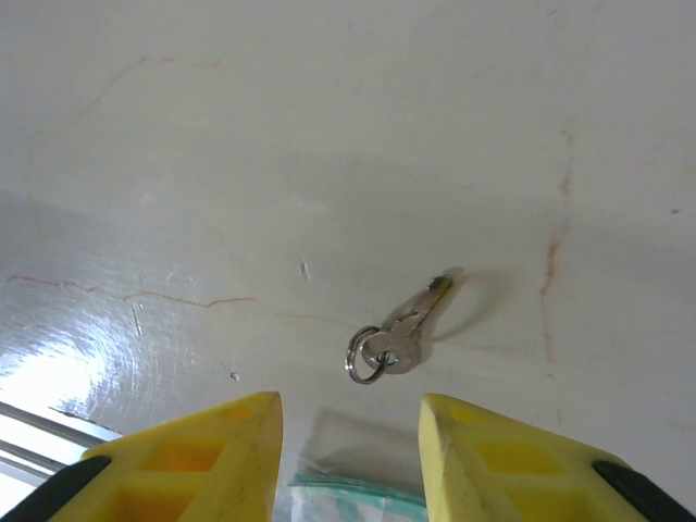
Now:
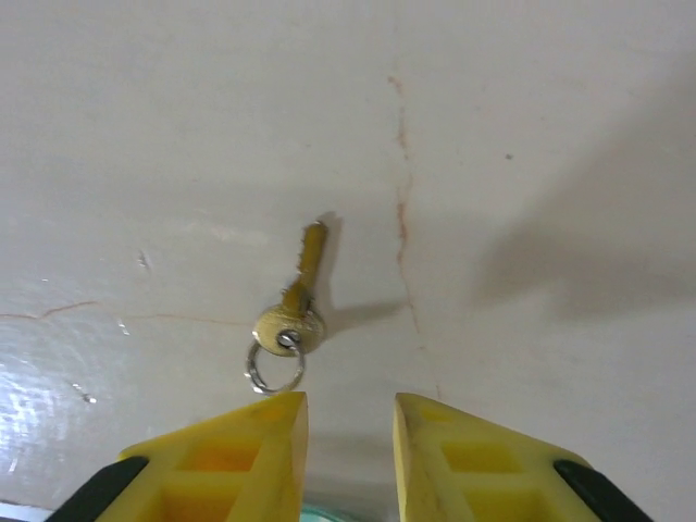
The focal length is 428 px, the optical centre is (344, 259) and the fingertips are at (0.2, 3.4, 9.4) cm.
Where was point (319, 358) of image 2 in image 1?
[424, 368]
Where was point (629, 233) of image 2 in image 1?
out of view
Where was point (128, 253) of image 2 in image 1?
[292, 263]
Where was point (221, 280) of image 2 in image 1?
[362, 293]
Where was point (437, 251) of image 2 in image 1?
[583, 290]
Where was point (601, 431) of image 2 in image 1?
out of view
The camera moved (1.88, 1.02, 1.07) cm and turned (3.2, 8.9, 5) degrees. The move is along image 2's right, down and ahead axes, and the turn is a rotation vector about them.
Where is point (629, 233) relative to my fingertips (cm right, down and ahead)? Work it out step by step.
Match in image 1: out of view, so can't triangulate
Depth: about 8.6 cm
Right of the camera = (x - centre x) * depth / focal length = (629 - 344) * 8.6 / 428 = 5.7 cm
Down from the camera = (y - centre y) * depth / focal length = (233 - 259) * 8.6 / 428 = -0.5 cm
From the fingertips = (right, down, depth) - fingertips = (5.7, -0.5, 8.6) - (0.2, 3.4, 9.4) = (5.5, -3.9, -0.8) cm
Is that point where the fingertips would close? no
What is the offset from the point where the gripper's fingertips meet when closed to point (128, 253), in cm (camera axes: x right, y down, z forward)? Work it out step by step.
Match in image 1: (292, 263)
Lens distortion: small
Without the rotation = (292, 263) rotated by (-3.2, -8.9, -5) degrees = (224, 295)
Parallax in x = 224 - 128 = 96 px
Pixels from centre = 224 - 344 = -120 px
Depth = (focal length * move right - pixels from centre * move ahead) / parallax = (428 * 1.88 - (-120) * 1.07) / 96 = (804.64 - (-128.4)) / 96 = 933.04 / 96 = 9.7 cm
Right of the camera = (x - centre x) * depth / focal length = (128 - 344) * 9.7 / 428 = -4.9 cm
Down from the camera = (y - centre y) * depth / focal length = (253 - 259) * 9.7 / 428 = -0.1 cm
From the fingertips = (right, down, depth) - fingertips = (-4.9, -0.1, 9.7) - (0.2, 3.4, 9.4) = (-5.1, -3.5, 0.3) cm
Is that point where the fingertips would close? no
